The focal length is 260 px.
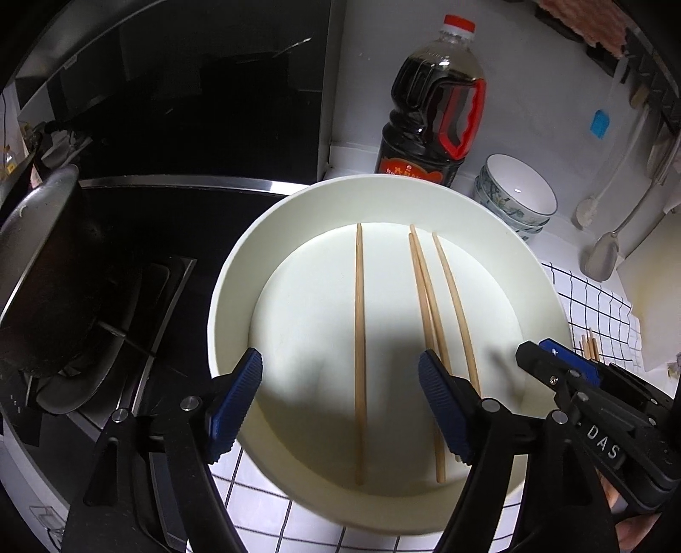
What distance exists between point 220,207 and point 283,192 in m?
0.086

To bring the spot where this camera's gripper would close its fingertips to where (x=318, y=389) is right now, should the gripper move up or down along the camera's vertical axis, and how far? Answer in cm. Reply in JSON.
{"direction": "down", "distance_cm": 4.2}

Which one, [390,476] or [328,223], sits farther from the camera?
[328,223]

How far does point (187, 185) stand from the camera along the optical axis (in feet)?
1.078

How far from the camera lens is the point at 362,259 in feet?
0.808

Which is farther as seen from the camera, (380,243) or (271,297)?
(380,243)

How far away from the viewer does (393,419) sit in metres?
0.174

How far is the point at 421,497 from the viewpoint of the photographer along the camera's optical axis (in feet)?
0.444

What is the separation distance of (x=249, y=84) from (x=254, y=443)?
323mm

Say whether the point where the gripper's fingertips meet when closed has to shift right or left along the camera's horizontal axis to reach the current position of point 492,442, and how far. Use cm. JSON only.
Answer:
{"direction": "right", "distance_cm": 4.2}

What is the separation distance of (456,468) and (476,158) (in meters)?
0.388

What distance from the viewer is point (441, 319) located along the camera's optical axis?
0.732ft

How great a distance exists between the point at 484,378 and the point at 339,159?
1.115 feet

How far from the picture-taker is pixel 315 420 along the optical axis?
0.552ft

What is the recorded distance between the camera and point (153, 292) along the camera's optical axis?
0.226 m

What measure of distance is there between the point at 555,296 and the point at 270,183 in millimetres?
359

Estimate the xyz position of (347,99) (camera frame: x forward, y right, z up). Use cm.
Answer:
(28.9, 0.9, 25.0)

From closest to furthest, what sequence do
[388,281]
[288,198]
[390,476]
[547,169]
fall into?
[390,476] < [288,198] < [388,281] < [547,169]

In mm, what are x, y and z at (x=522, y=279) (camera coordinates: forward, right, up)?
(222, 186, 5)

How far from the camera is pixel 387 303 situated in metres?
0.226

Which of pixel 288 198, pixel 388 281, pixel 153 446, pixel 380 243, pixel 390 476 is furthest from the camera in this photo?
pixel 380 243

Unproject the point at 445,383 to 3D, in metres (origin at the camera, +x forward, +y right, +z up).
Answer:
(0.085, 0.038, -0.036)

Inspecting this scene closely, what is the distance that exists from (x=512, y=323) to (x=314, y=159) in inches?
11.57

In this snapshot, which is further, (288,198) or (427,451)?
(288,198)

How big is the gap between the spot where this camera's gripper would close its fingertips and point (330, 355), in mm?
69

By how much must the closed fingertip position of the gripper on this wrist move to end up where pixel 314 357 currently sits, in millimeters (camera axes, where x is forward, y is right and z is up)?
(63, -20, -21)

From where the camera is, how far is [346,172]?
36.4 cm
